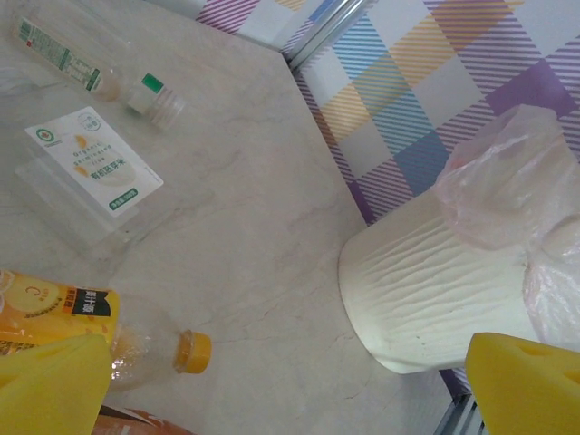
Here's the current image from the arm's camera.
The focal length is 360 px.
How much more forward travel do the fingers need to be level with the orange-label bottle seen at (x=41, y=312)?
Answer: 8.8 centimetres.
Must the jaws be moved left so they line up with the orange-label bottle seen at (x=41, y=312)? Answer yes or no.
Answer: Yes
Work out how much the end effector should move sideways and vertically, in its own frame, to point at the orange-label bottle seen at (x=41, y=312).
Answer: Left: 13.8 centimetres, down: 6.2 centimetres.
